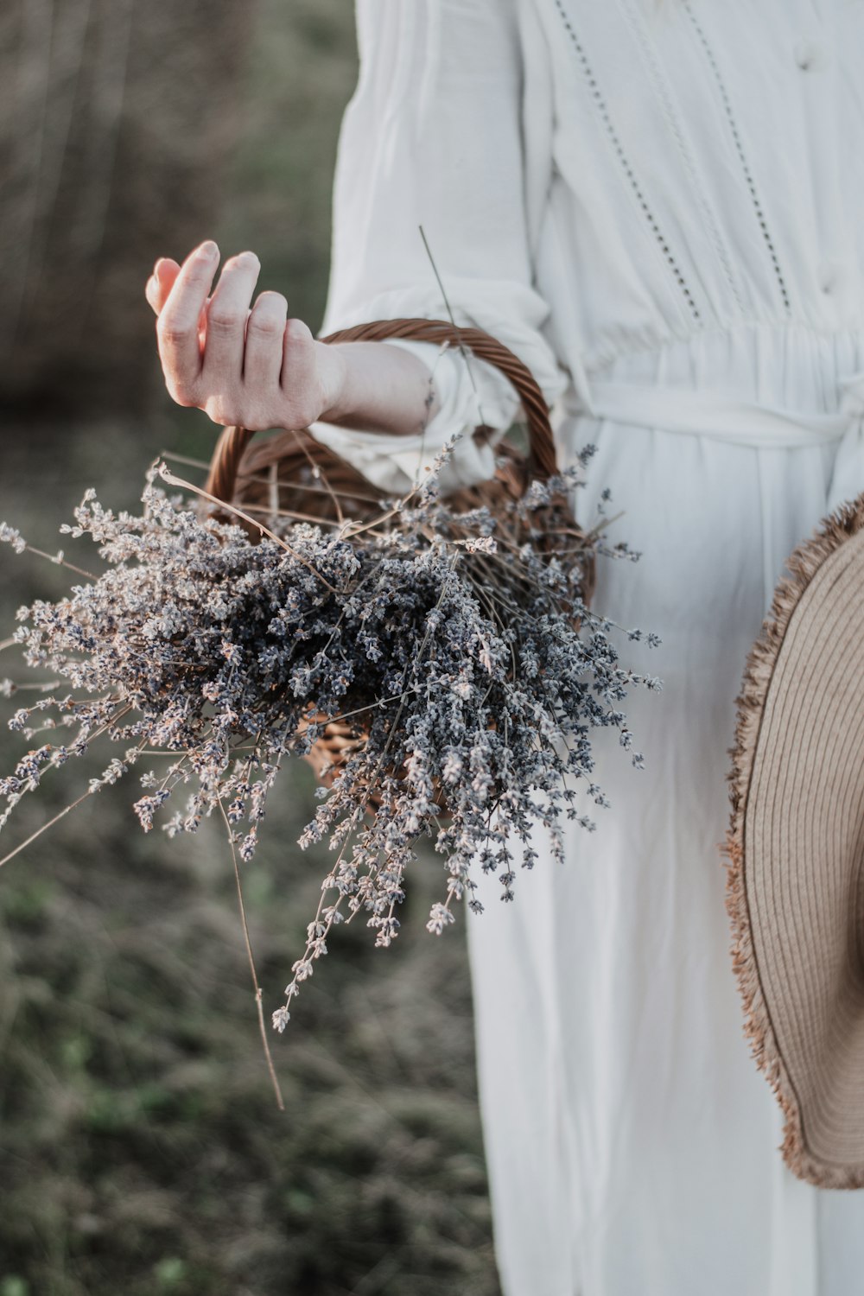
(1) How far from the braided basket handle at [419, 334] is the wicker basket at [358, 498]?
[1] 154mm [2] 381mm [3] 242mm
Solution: [1]
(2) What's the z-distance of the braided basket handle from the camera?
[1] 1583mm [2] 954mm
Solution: [2]
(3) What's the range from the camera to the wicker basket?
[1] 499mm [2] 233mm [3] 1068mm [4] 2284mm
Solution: [3]
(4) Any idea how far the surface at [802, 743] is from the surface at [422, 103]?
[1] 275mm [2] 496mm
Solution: [2]
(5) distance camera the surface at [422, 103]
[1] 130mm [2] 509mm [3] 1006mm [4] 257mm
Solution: [3]
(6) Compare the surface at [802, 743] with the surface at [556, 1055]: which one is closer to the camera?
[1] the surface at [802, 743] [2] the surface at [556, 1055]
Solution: [1]
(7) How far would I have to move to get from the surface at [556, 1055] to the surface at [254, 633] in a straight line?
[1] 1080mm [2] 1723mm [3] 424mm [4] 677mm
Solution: [3]
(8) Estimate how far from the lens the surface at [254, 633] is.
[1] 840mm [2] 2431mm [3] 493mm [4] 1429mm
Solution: [1]
